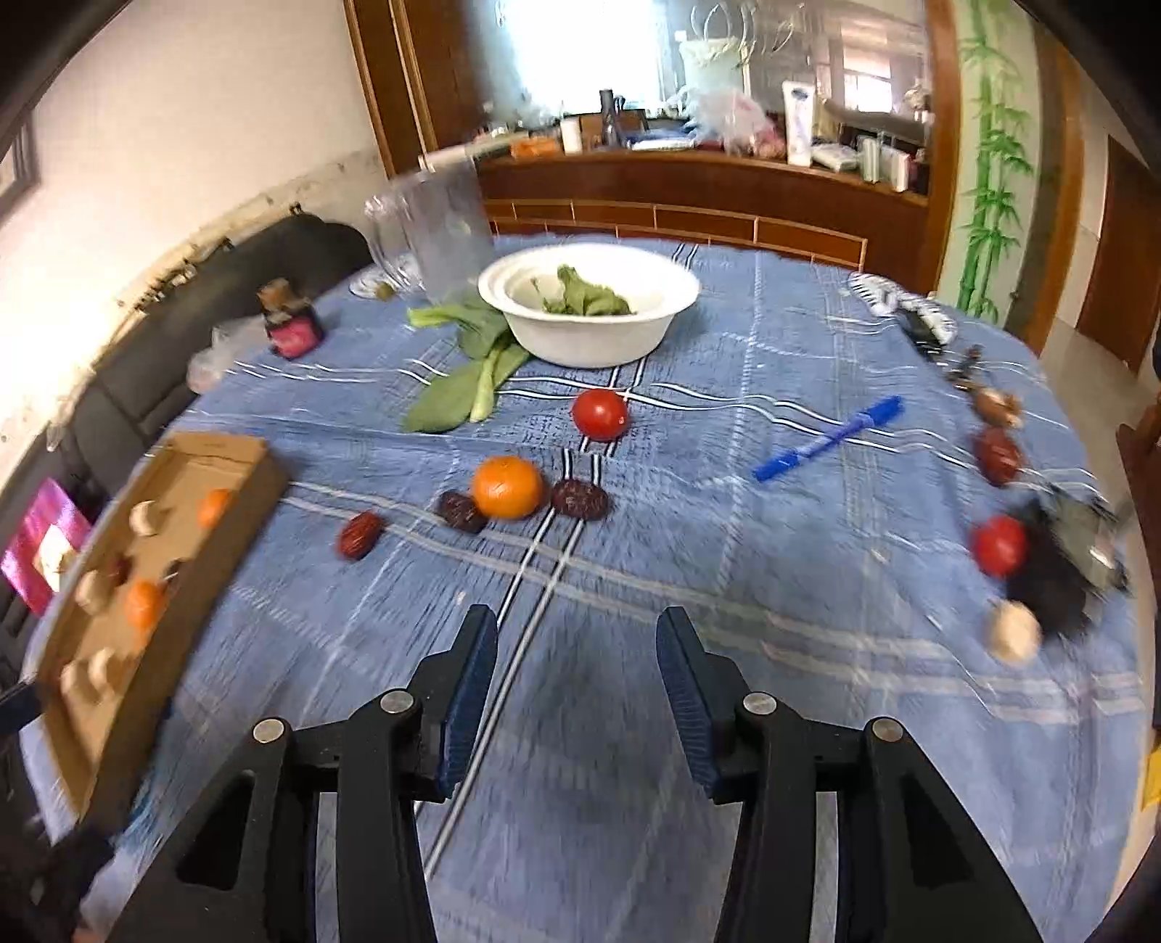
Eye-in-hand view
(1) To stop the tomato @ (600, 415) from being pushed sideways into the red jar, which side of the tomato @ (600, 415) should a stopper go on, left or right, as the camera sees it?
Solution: left
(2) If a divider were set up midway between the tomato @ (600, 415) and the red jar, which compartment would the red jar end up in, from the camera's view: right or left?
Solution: left
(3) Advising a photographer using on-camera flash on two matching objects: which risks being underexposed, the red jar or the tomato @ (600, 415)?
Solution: the red jar
